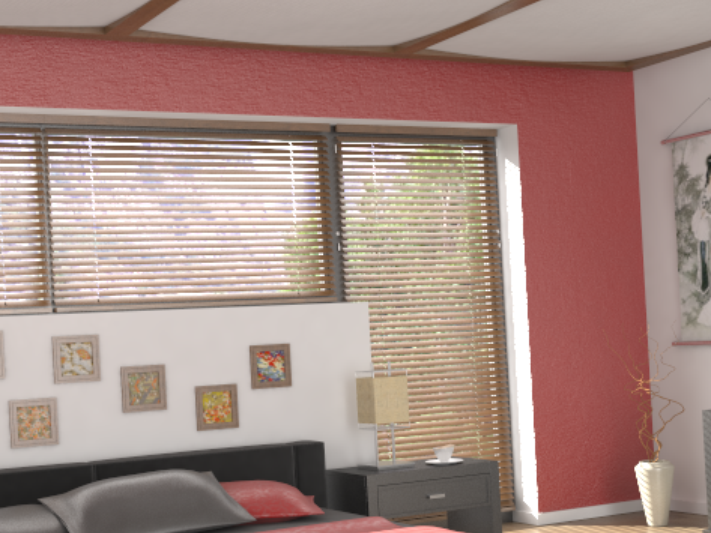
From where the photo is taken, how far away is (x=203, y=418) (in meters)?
5.95

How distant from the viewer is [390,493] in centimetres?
588

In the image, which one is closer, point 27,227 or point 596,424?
point 27,227

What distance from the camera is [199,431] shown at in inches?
234

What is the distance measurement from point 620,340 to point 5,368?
3351mm

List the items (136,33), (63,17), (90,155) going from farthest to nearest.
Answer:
1. (90,155)
2. (136,33)
3. (63,17)

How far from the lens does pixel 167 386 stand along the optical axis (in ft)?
19.3

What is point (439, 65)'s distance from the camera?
6806 mm

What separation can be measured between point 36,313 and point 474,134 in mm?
2510

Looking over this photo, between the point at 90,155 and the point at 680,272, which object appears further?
the point at 680,272

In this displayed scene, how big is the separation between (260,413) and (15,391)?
113cm

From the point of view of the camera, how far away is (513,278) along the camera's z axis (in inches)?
278

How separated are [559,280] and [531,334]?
0.34 meters

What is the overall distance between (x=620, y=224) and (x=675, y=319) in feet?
1.97

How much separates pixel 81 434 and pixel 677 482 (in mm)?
3278

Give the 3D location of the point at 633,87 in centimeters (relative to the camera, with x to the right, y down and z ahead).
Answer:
(153, -98, 740)

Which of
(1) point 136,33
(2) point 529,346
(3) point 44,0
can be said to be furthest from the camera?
(2) point 529,346

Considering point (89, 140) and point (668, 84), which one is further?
point (668, 84)

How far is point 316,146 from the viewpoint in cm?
663

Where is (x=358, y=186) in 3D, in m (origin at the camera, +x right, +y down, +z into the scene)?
(0.02, -0.40, 6.74)

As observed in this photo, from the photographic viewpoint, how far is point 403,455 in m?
6.74

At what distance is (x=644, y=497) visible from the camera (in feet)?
21.8

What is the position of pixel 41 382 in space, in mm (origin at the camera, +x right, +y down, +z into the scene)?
(-1327, 490, 5622)
